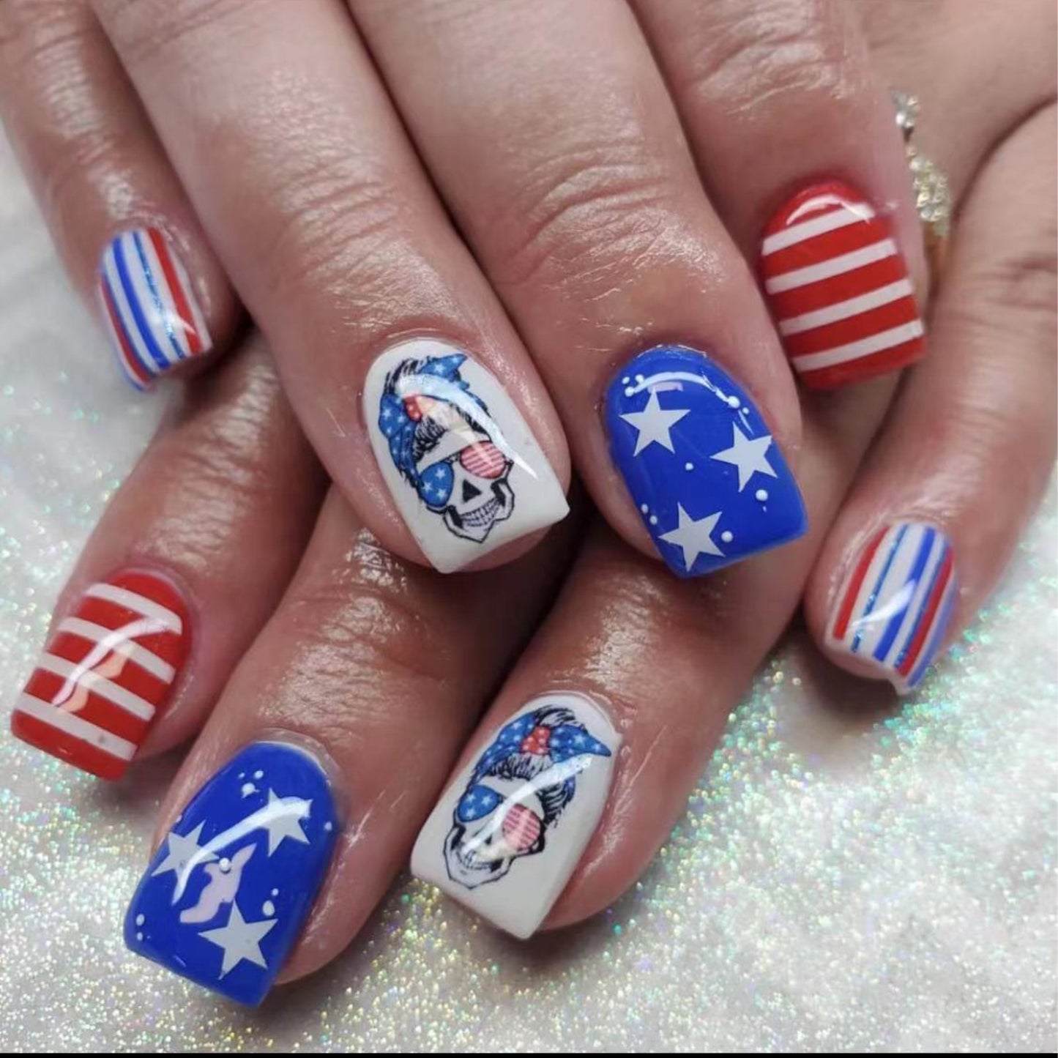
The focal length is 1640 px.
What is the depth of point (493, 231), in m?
0.112
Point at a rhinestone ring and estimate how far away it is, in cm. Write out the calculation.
Location: (927, 187)
Endpoints: (903, 93), (939, 280)
Apparent size = √((939 - 903)² + (280 - 93)²) = 190 px
Physical size ≈ 1.5 cm
Distance from the camera = focal length · physical size / apparent size = 1640 · 1.5 / 190 = 12.9 cm
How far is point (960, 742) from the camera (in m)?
0.121
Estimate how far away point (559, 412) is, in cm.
11.1
